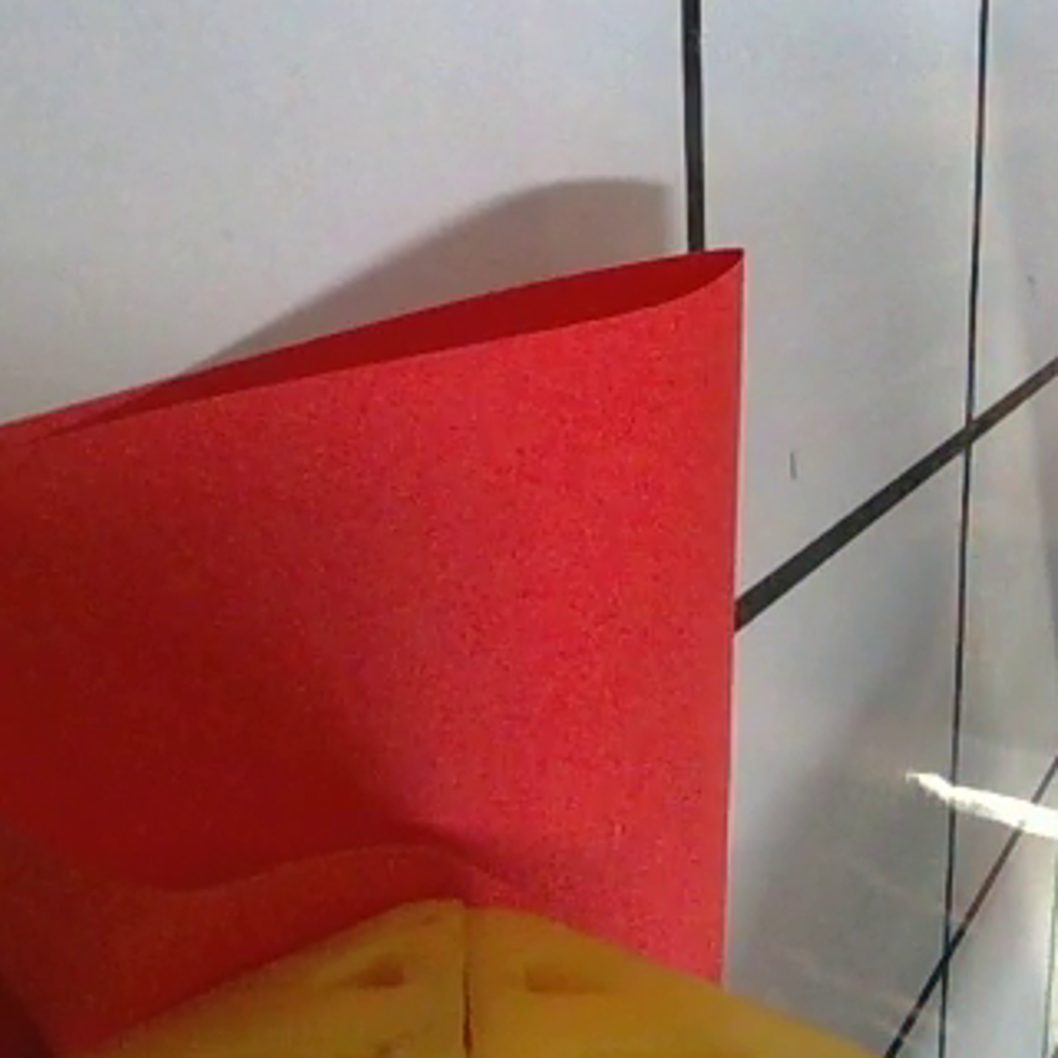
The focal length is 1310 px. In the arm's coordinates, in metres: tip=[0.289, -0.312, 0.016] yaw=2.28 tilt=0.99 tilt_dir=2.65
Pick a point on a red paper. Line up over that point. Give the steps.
Red paper: at (342, 596)
Spot straight below the gripper: (370, 948)
Error right in the picture ≈ -0.006 m
Error up in the picture ≈ 0.029 m
Picture right, in the arm's axes = (cos(yaw), sin(yaw)) = (cos(2.28), sin(2.28)) = (-0.651, 0.759)
Picture up, in the arm's axes = (-sin(yaw), cos(yaw)) = (-0.759, -0.651)
Move = error right × picture right + error up × picture up = -0.006 × (-0.651, 0.759) + 0.029 × (-0.759, -0.651) = (-0.018, -0.023) m
New position = tip + move = (0.289, -0.312) + (-0.018, -0.023) = (0.271, -0.335) m
Distance to move = √((-0.018)² + (-0.023)²) = 0.029 m
Lined up already (within 0.02 m)? 0.029 ≥ 0.02, so no
